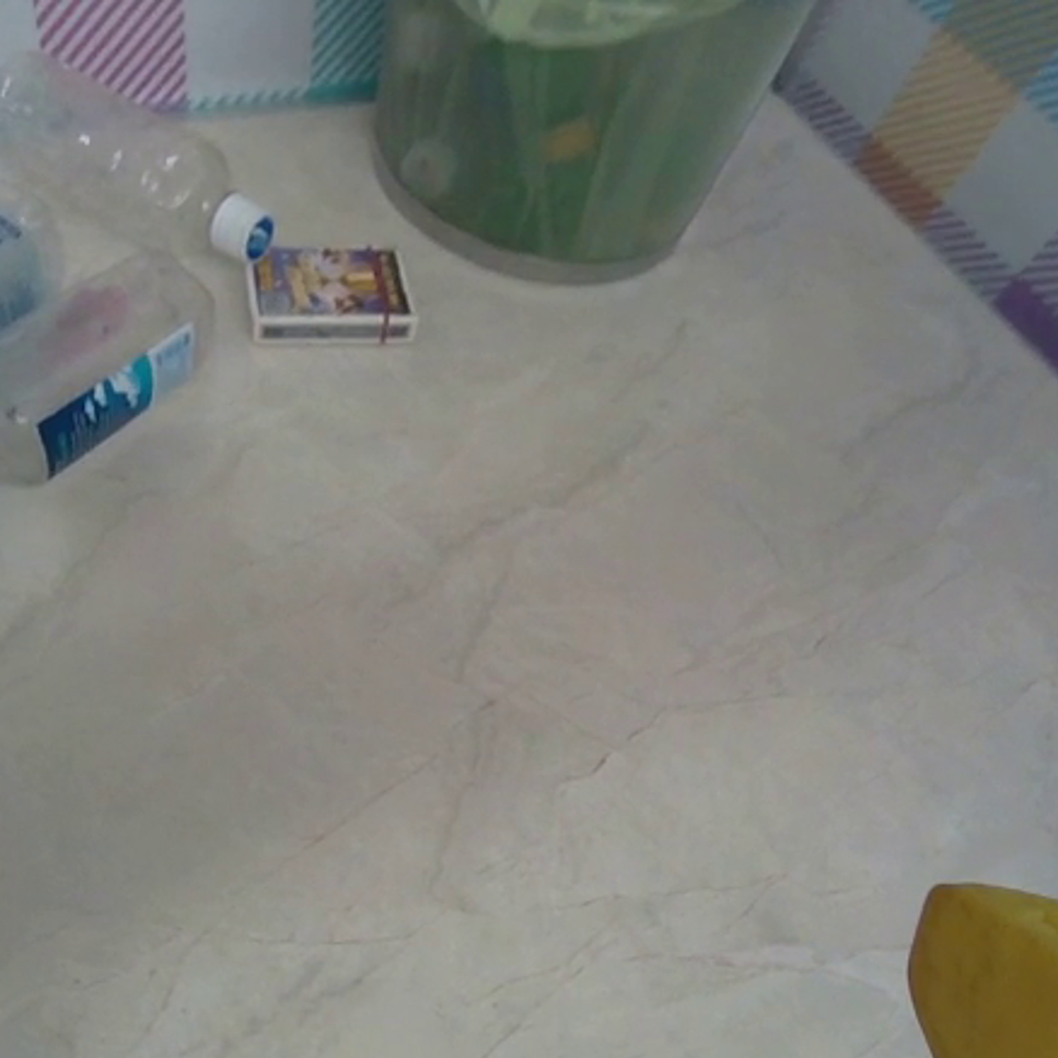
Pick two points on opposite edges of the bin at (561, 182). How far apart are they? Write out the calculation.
Real size: about 21.1 cm
Opposite edges: (375, 140), (737, 140)
Apparent size = 737 - 375 = 362 px
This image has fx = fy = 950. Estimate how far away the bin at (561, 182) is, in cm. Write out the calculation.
Depth = focal length * real size / apparent size = 950 * 21.1 / 362 = 55.4 cm
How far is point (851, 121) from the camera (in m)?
0.793
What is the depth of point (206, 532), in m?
0.433
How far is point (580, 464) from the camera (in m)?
0.500
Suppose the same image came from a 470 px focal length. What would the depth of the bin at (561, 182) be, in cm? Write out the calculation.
Depth = focal length * real size / apparent size = 470 * 21.1 / 362 = 27.4 cm
